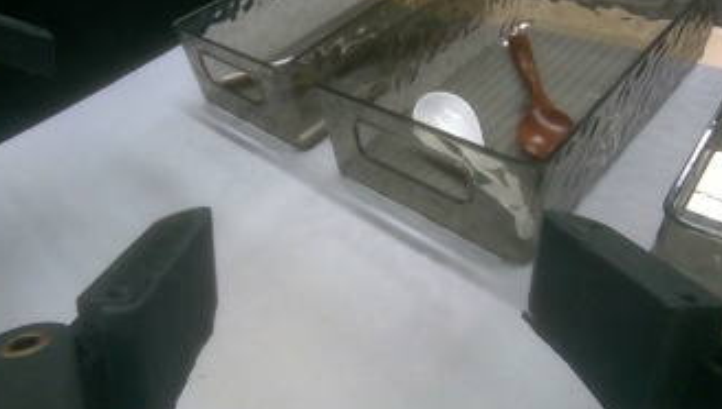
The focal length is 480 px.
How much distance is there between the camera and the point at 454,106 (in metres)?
0.347

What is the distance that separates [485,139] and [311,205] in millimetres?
132

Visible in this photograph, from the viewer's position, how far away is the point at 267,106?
1.197ft

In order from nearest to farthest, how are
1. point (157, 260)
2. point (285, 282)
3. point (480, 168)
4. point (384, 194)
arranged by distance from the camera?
1. point (157, 260)
2. point (480, 168)
3. point (285, 282)
4. point (384, 194)

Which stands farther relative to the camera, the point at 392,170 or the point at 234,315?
the point at 392,170

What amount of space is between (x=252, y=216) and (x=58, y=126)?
0.282 metres

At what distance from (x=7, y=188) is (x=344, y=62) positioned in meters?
0.327

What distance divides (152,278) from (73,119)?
0.499 metres

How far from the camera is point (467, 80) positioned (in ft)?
1.326

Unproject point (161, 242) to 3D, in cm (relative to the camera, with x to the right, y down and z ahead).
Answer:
(-2.9, 0.6, 6.9)

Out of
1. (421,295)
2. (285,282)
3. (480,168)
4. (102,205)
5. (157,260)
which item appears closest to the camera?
(157,260)

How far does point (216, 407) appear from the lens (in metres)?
0.238

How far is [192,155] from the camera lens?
395 millimetres

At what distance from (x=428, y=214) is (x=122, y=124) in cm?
32.2

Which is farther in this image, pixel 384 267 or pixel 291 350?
pixel 384 267

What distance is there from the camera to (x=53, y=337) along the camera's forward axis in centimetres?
5.6

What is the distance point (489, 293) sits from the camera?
0.861 feet

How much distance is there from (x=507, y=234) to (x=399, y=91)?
159mm

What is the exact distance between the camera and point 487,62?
1.374 ft

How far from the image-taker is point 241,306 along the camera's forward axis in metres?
0.280

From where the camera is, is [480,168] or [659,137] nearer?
[480,168]

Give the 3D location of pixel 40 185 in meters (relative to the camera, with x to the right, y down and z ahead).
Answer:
(-0.280, -0.016, 0.399)

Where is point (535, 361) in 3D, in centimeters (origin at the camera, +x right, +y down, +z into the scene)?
(8.3, 7.5, 23.3)
